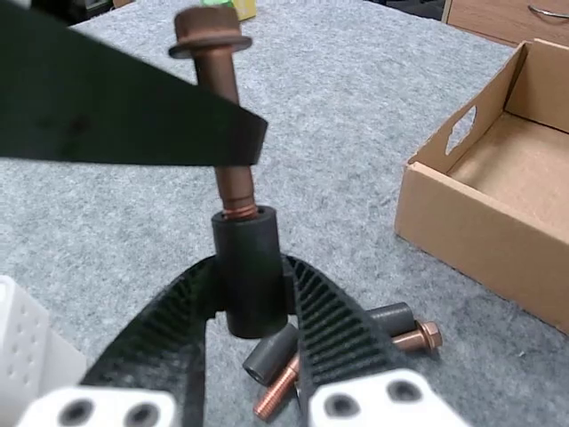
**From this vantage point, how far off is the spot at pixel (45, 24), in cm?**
6.4

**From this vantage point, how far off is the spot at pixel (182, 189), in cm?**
32.6

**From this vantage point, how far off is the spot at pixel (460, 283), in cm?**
24.3

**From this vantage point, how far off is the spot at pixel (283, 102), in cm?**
38.9

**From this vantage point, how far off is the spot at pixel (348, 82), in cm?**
39.6

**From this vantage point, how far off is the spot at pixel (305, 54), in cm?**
44.6

